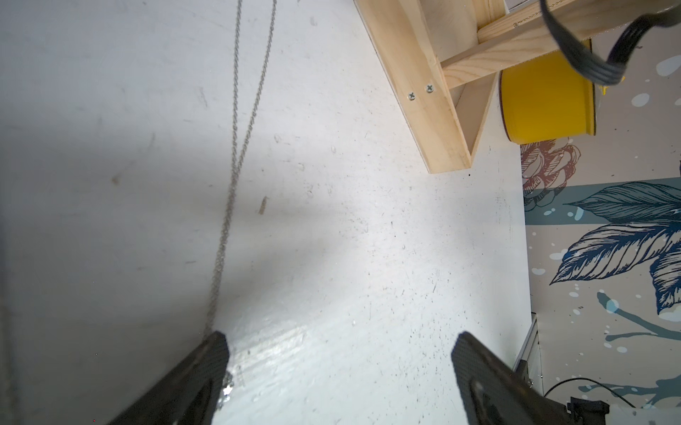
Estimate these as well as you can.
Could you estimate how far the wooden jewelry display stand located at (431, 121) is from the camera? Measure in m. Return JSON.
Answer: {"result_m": 0.193}
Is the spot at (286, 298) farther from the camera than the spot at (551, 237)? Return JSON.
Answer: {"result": false}
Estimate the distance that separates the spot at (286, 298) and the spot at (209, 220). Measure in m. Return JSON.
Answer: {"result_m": 0.051}
